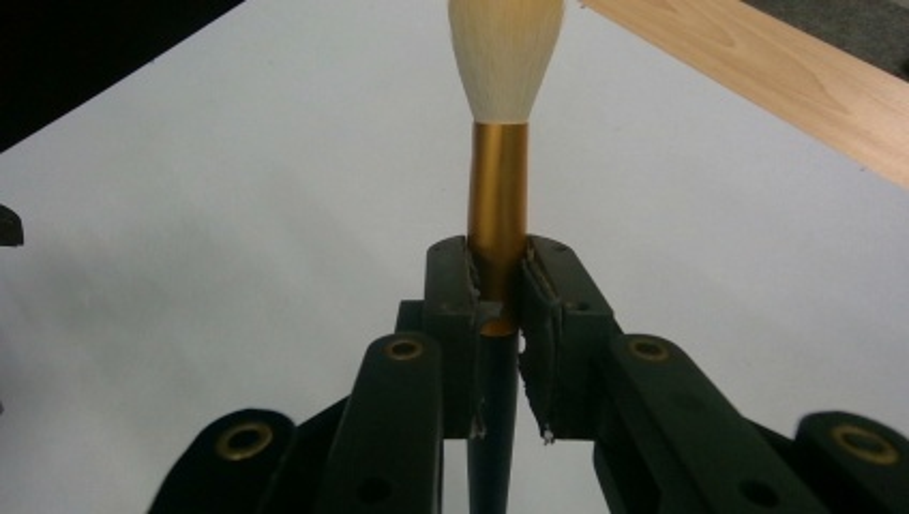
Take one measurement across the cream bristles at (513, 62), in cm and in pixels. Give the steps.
Real size ~ 1.7 cm
Edge pixels: (457, 62), (549, 62)
Size in pixels = 549 - 457 = 92 px
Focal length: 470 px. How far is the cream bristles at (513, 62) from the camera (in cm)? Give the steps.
Distance = focal length * real size / size in pixels = 470 * 1.7 / 92 = 8.7 cm
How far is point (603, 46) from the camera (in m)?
0.310
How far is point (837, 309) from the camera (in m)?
0.228
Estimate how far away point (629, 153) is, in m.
0.275
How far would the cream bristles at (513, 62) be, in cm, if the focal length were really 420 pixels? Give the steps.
Distance = focal length * real size / size in pixels = 420 * 1.7 / 92 = 7.8 cm
